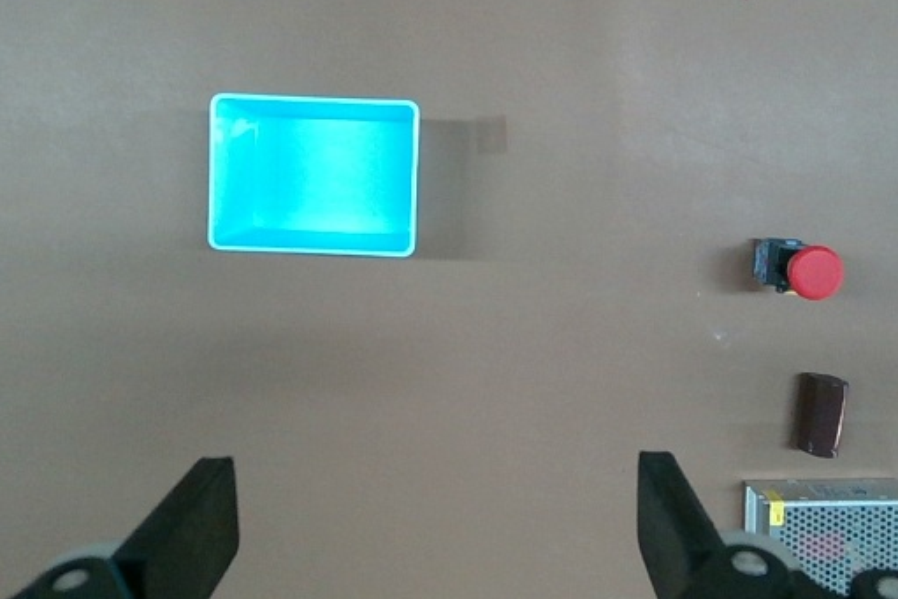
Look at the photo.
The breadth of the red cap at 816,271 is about 1.5 inches.
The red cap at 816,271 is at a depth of 18.5 inches.
